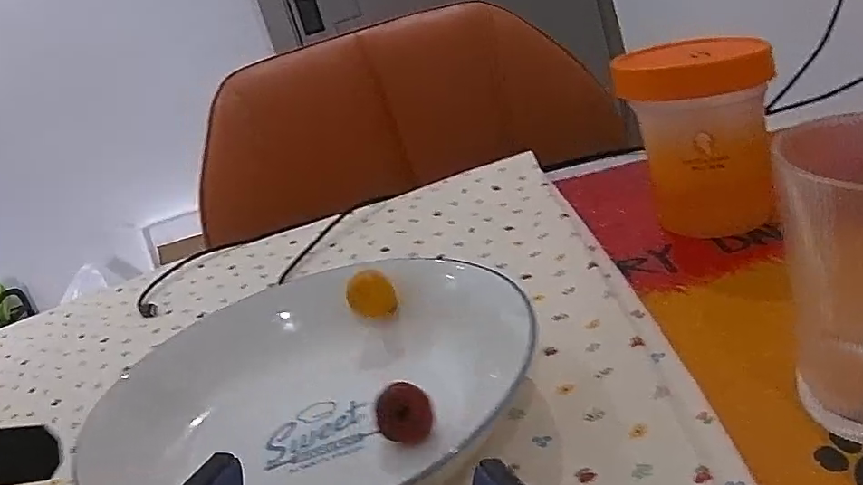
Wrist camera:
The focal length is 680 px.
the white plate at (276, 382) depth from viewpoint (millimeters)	347
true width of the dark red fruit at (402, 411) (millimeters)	23
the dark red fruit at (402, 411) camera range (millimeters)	264
